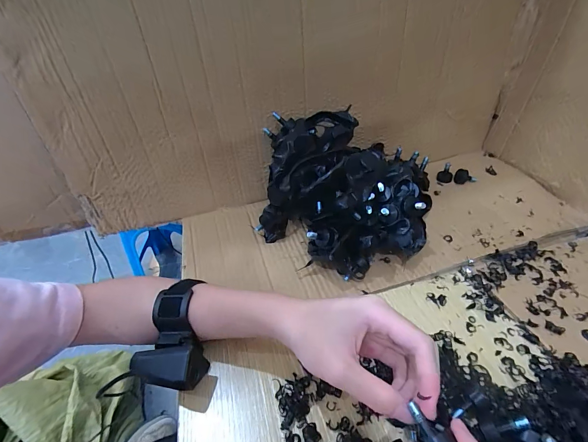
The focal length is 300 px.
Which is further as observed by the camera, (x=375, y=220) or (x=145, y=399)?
(x=145, y=399)

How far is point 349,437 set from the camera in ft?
0.828

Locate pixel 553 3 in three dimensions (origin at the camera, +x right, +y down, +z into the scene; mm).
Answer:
(399, -335, 463)

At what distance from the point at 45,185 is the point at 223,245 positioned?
0.250 meters

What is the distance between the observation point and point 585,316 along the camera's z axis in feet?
1.082

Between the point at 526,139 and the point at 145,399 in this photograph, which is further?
the point at 145,399

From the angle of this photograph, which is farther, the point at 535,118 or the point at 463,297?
the point at 535,118

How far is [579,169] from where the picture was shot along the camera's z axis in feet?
1.492

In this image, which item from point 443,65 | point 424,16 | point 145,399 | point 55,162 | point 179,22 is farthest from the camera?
point 145,399

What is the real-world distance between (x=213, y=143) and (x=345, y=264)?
0.839ft

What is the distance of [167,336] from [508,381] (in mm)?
326

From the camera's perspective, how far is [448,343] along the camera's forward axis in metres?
0.312

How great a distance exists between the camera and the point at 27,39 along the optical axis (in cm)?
31.9

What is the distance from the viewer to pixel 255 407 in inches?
10.73

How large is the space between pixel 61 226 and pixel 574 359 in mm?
658

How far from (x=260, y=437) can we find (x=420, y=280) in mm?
248

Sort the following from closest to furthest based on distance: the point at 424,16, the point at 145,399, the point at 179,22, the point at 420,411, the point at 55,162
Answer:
the point at 420,411, the point at 179,22, the point at 55,162, the point at 424,16, the point at 145,399

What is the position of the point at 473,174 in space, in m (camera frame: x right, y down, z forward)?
(0.315, -0.081, 0.527)

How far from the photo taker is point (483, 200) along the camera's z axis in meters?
0.479

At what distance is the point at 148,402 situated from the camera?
0.904m

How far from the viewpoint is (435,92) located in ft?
1.762

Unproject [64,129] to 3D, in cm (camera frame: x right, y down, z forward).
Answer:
(-28.3, -11.3, 37.2)

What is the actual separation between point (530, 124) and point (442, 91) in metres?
0.164
